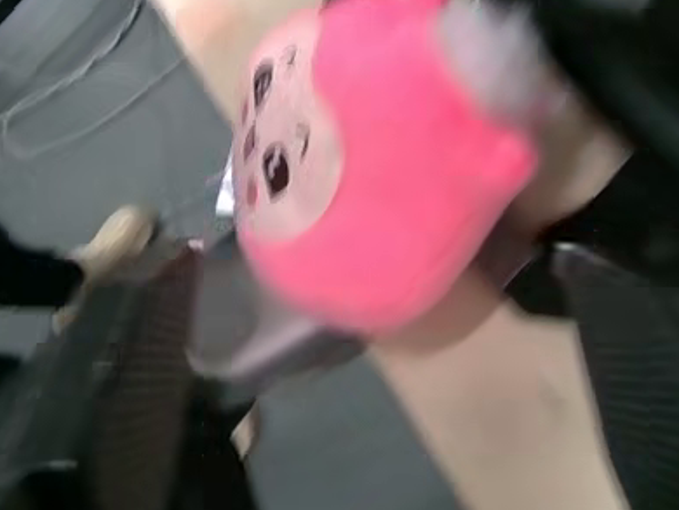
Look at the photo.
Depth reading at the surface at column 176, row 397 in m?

0.093

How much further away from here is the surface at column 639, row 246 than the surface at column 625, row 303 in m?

0.076

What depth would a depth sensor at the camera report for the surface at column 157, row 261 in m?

0.094

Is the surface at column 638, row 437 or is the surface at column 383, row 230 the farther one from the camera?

surface at column 383, row 230

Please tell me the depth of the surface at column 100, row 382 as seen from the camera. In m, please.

0.067

